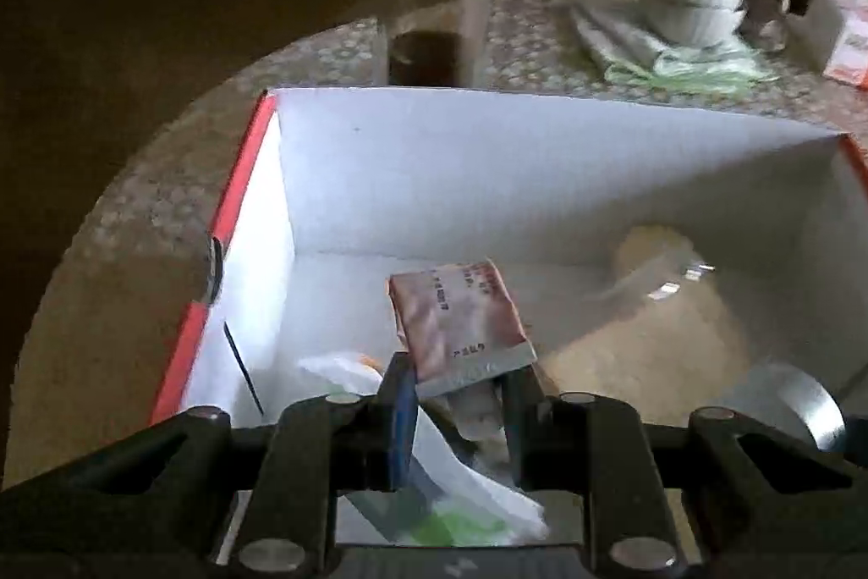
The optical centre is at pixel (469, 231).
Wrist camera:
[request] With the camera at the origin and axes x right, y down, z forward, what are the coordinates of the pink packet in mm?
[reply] 0, 24, 153
